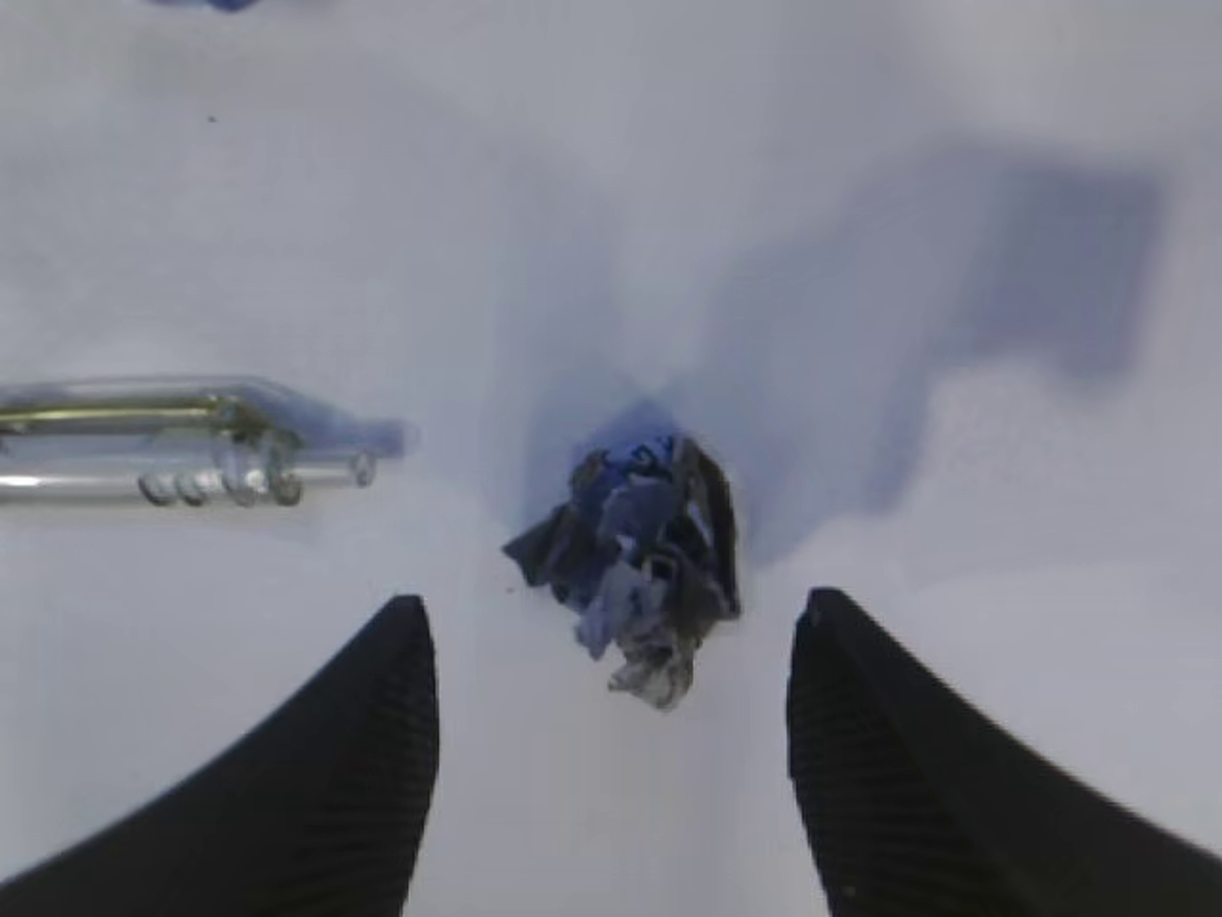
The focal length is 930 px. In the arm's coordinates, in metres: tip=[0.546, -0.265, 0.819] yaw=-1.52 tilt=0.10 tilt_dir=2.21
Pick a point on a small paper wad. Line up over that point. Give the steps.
Small paper wad: at (634, 562)
Going straight down, the gripper lands at: (605, 619)
Offset right in the image: about 0.003 m
Offset up in the image: about 0.007 m
Image right, in the arm's axes = (cos(yaw), sin(yaw)) = (cos(-1.52), sin(-1.52)) = (0.051, -0.999)
Image up, in the arm's axes = (-sin(yaw), cos(yaw)) = (0.999, 0.051)
Move = offset right * image right + offset up * image up = 0.003 * (0.051, -0.999) + 0.007 * (0.999, 0.051) = (0.007, -0.003) m
Goal = tip + move = (0.546, -0.265) + (0.007, -0.003) = (0.553, -0.268) m
Distance to move = sqrt(0.007^2 + (-0.003)^2) = 0.008 m
Lined up already (within 0.02 m)? 0.008 < 0.02, so yes
